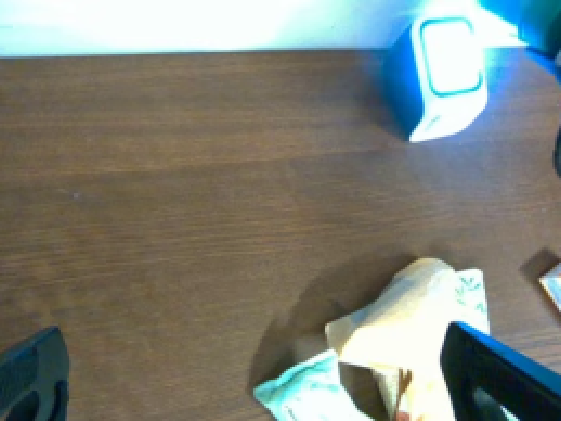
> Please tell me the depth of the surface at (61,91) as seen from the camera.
roughly 0.399 m
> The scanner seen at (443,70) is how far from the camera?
roughly 0.431 m
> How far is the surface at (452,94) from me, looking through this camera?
roughly 0.434 m
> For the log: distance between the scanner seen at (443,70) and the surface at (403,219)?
roughly 0.171 m
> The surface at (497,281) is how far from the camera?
roughly 0.449 m
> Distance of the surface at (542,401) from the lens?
roughly 0.066 m
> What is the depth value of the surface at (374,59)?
roughly 0.515 m
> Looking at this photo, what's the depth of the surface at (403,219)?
roughly 0.446 m
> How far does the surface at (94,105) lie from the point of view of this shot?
roughly 0.402 m
